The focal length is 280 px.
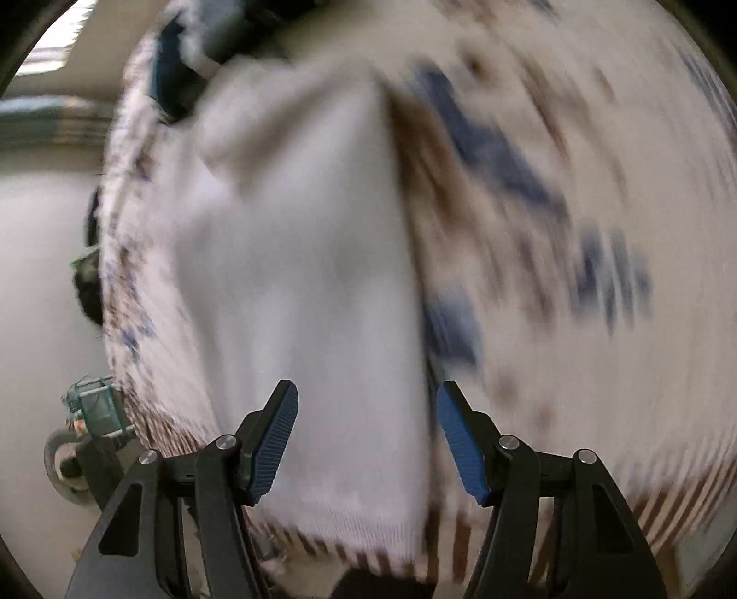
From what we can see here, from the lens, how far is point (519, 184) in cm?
11.9

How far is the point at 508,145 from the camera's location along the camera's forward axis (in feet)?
0.385

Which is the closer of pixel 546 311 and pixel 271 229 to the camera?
pixel 546 311

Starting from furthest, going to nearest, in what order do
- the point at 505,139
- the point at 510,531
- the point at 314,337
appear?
the point at 314,337
the point at 505,139
the point at 510,531

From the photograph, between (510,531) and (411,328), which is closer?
(510,531)

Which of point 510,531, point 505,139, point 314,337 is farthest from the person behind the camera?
point 314,337

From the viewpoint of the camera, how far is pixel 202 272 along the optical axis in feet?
0.726

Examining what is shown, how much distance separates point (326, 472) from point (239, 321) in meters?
0.137

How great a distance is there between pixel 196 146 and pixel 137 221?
0.528ft

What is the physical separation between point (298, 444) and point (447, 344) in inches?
5.60

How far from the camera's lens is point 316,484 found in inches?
8.00

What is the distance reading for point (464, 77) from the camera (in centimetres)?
11.9

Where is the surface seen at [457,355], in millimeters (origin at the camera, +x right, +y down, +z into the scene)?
(46, 24, 145)

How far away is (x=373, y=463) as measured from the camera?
17.4 centimetres

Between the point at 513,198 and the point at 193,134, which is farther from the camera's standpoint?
the point at 193,134

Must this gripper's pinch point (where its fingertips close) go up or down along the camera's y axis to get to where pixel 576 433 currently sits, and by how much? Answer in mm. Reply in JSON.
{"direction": "down", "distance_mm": 34}

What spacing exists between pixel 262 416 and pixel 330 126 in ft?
0.565

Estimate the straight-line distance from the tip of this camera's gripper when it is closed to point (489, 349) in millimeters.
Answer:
63

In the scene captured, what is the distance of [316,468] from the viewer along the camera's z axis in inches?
7.83

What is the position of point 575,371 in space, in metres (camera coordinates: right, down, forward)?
(0.107, 0.032, 0.118)

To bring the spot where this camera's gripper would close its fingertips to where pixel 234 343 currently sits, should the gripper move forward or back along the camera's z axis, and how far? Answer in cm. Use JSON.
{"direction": "forward", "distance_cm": 8.5}

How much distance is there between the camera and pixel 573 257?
11.2 cm

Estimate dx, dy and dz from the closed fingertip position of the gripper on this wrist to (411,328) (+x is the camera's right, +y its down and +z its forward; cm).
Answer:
(2.1, -2.7, 2.1)

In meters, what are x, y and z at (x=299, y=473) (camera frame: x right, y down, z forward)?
(-0.060, 0.139, 0.209)

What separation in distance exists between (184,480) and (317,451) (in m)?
0.152

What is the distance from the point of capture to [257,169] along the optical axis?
18.7cm

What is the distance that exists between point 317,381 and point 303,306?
0.166ft
